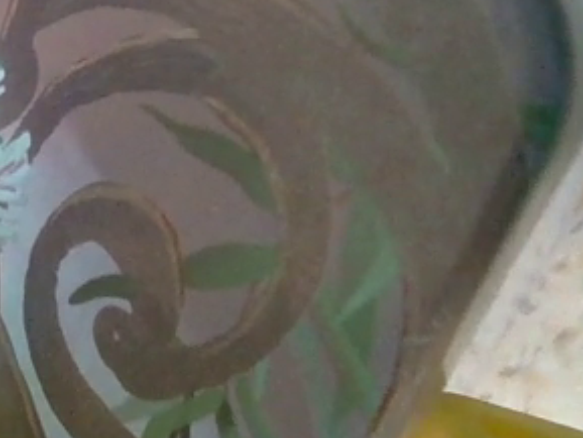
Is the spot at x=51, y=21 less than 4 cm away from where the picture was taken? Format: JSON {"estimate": false}
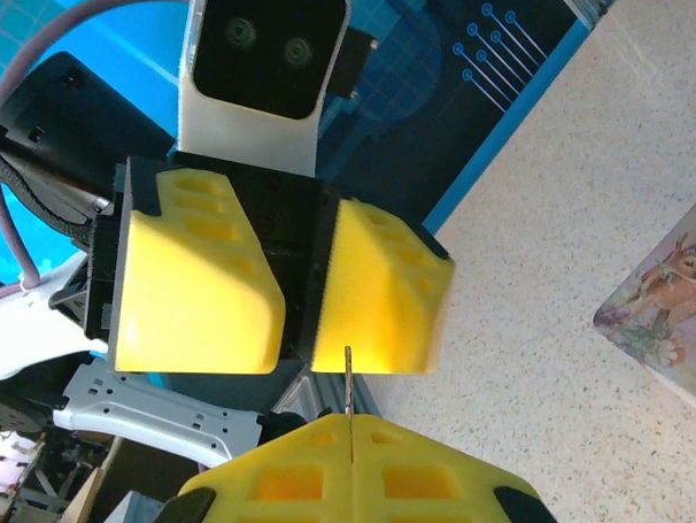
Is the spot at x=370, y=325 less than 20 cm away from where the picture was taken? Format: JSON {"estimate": true}
